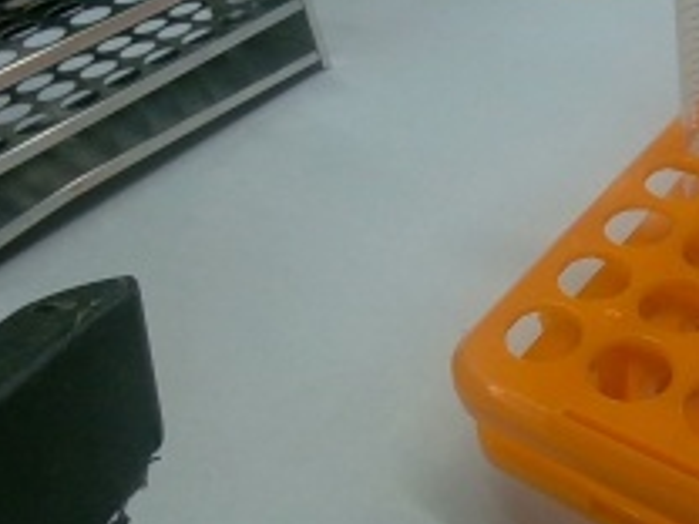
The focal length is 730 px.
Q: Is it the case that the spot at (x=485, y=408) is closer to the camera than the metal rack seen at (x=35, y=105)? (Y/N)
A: Y
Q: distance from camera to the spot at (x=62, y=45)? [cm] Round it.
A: I'd estimate 34 cm.
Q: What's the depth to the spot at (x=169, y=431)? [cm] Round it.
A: It's roughly 24 cm from the lens.
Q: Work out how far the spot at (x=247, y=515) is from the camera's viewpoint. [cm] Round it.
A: 21 cm.
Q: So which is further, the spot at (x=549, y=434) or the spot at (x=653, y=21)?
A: That would be the spot at (x=653, y=21).
